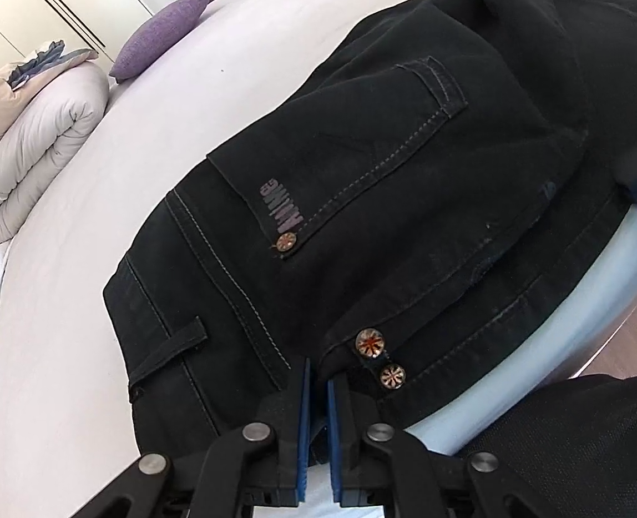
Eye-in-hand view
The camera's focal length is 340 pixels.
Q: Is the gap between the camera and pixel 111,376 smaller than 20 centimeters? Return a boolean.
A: False
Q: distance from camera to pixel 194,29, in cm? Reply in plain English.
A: In camera coordinates, pixel 194,29 has a depth of 85.3 centimeters.
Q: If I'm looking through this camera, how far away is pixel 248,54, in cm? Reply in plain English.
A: The distance from the camera to pixel 248,54 is 46.2 centimeters.
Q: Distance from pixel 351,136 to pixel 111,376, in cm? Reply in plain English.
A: Pixel 111,376 and pixel 351,136 sit about 27.3 centimeters from each other.
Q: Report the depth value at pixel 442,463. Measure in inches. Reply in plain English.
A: The camera sees pixel 442,463 at a depth of 2.7 inches.
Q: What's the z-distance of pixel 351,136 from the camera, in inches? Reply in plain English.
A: Relative to the camera, pixel 351,136 sits at a depth of 7.1 inches.
